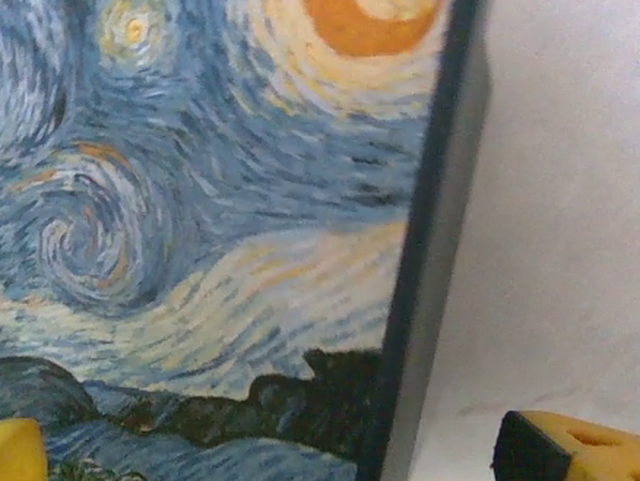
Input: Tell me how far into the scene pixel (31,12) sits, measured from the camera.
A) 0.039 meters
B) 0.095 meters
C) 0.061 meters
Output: B
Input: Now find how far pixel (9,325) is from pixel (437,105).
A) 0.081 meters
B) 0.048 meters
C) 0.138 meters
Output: A
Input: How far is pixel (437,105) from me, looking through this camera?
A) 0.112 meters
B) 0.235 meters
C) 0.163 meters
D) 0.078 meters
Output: D
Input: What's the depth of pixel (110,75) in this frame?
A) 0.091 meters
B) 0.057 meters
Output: A
